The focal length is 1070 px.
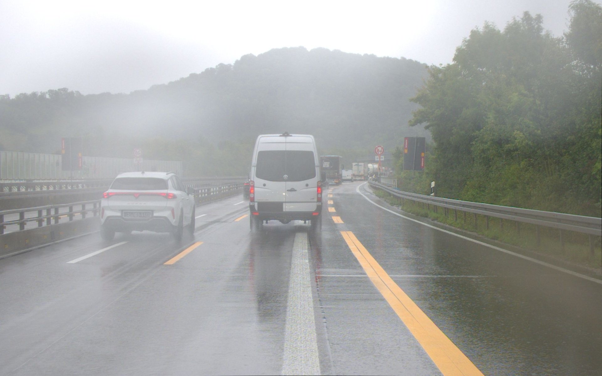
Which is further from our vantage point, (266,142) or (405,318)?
(266,142)

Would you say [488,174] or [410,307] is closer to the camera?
[410,307]

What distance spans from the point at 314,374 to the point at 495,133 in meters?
46.8

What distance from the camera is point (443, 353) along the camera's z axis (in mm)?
9295

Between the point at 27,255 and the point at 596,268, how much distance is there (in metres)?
10.2

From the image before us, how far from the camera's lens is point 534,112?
45.7 m

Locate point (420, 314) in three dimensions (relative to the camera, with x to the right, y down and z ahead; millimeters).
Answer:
(1347, 1434, 11870)

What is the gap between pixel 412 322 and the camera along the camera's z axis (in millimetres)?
11248

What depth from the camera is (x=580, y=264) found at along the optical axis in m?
19.2

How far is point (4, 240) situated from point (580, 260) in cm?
1051

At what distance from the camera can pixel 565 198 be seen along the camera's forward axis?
35.7 meters

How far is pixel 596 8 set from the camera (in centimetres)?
3674

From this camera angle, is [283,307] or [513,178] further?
[513,178]

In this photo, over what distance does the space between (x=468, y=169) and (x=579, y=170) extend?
2564 cm

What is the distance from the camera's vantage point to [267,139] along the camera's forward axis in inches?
1111

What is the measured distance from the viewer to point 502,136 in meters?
47.8

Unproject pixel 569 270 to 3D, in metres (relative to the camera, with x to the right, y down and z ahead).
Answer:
(4.43, 1.41, 17.62)

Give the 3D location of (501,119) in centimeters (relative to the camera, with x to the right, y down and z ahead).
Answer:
(894, -283, 4739)

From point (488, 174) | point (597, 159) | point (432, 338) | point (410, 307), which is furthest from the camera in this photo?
point (488, 174)

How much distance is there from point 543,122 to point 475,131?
63.4 ft

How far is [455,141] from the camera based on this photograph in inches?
2437

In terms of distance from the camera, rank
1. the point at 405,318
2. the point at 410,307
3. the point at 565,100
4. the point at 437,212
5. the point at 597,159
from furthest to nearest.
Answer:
the point at 437,212
the point at 565,100
the point at 597,159
the point at 410,307
the point at 405,318

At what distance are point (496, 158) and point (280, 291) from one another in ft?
91.3
